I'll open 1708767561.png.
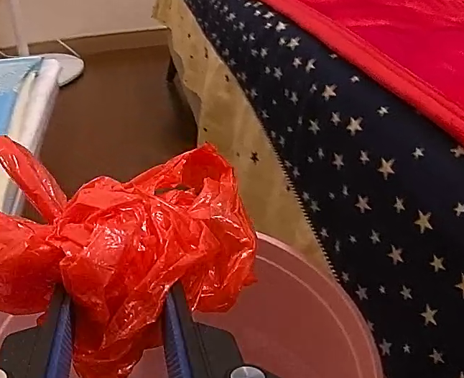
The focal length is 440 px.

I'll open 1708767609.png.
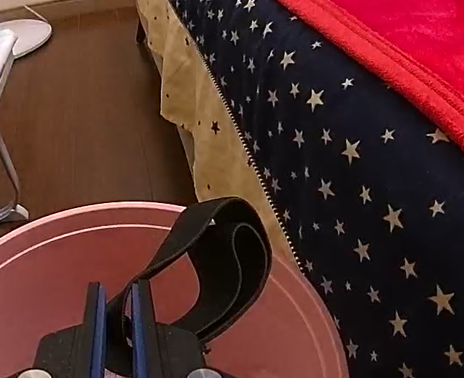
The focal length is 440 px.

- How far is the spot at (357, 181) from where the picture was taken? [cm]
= 20.1
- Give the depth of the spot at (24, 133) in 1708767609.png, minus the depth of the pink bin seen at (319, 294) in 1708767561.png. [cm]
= 66.4
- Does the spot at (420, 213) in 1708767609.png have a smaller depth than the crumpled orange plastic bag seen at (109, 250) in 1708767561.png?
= Nope
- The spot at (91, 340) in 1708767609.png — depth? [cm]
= 8.7
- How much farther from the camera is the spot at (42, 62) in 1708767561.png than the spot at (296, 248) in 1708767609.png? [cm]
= 29.7
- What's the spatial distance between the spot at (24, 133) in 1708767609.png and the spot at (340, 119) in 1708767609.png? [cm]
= 93.3
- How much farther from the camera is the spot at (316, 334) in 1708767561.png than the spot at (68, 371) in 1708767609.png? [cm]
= 21.9
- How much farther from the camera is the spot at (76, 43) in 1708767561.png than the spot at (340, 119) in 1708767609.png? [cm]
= 135.7
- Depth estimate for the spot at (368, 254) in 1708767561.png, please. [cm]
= 25.9
